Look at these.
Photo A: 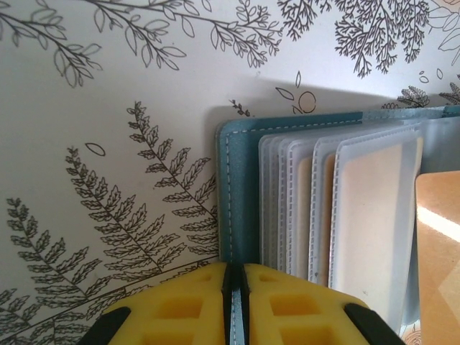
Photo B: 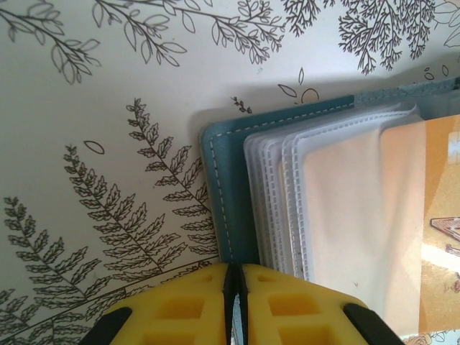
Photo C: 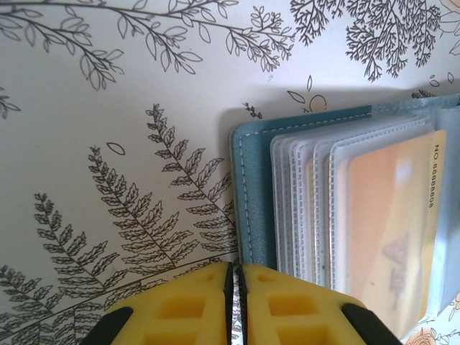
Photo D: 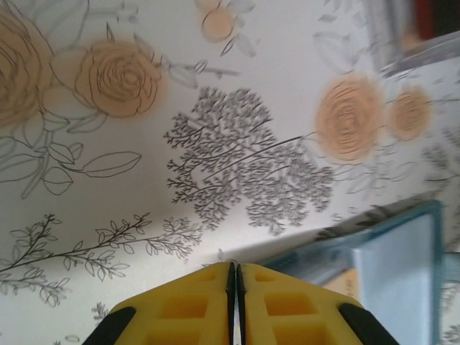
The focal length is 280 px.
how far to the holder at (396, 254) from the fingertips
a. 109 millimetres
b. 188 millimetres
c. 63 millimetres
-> a. 109 millimetres
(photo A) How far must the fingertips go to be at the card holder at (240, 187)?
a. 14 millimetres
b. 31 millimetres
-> b. 31 millimetres
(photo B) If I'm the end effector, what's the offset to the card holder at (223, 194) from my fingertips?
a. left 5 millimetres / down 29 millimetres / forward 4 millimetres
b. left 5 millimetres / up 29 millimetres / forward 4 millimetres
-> b. left 5 millimetres / up 29 millimetres / forward 4 millimetres
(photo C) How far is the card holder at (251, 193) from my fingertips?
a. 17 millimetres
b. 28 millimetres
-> b. 28 millimetres
